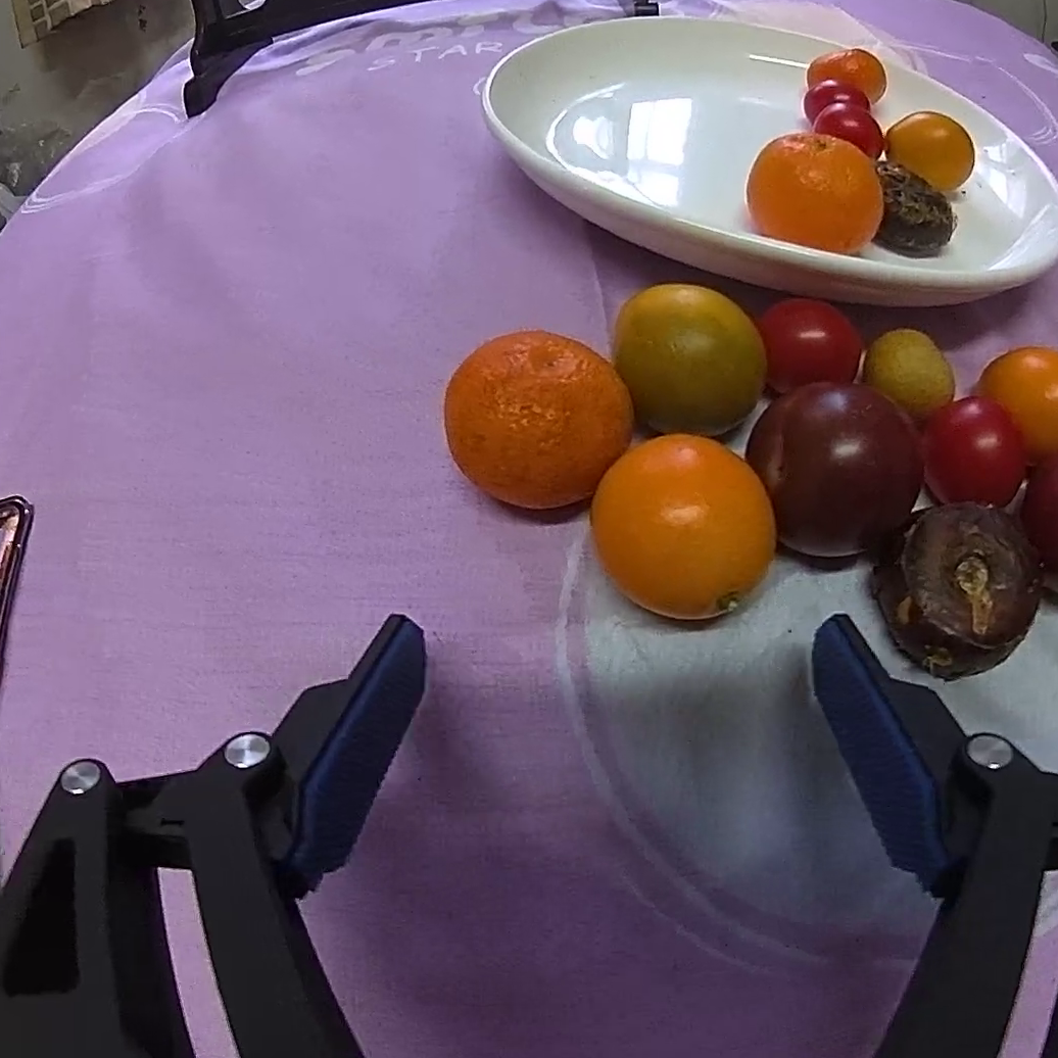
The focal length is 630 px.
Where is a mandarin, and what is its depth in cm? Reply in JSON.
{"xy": [537, 413], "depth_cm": 12.9}
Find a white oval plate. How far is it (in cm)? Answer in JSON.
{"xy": [639, 122], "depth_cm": 25.7}
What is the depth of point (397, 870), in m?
0.102
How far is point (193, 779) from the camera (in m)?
0.061
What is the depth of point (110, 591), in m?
0.132
